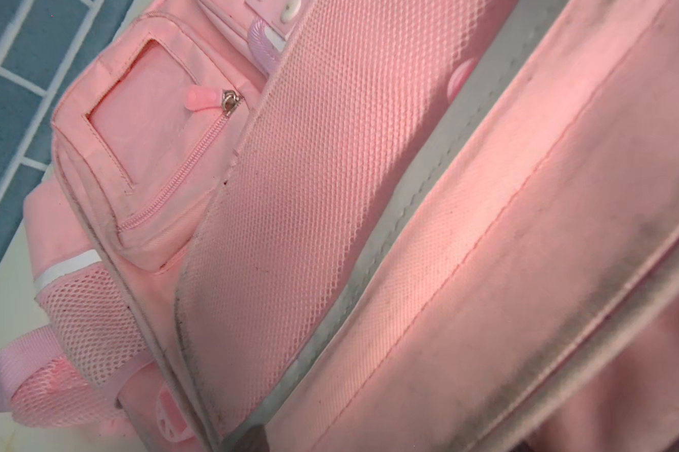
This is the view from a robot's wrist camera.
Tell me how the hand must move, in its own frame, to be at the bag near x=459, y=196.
Right 0.9 inches, up 2.2 inches, forward 1.0 inches.
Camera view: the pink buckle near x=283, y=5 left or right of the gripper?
Left.
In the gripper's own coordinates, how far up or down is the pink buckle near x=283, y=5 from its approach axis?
Up 4.3 inches.
